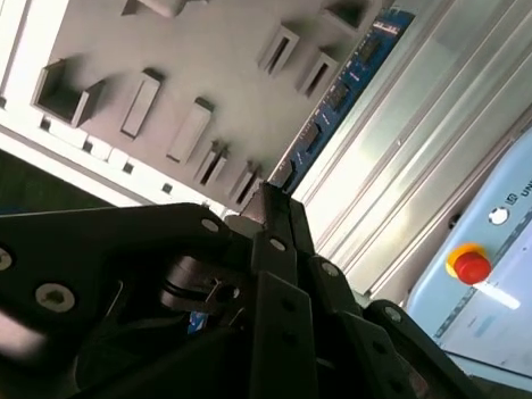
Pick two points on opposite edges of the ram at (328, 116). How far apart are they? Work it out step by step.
Real span: about 7.9 cm
Opposite edges: (280, 187), (400, 10)
Span in pixels = sqrt((400 - 280)^2 + (187 - 10)^2) = 214 px
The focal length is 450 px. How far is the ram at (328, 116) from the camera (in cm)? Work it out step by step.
Depth = focal length * real span / span in pixels = 450 * 7.9 / 214 = 16.6 cm
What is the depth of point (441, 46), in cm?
35.9
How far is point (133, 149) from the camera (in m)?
0.399
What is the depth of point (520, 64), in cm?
36.6
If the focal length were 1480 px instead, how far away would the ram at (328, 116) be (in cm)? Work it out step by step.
Depth = focal length * real span / span in pixels = 1480 * 7.9 / 214 = 54.6 cm
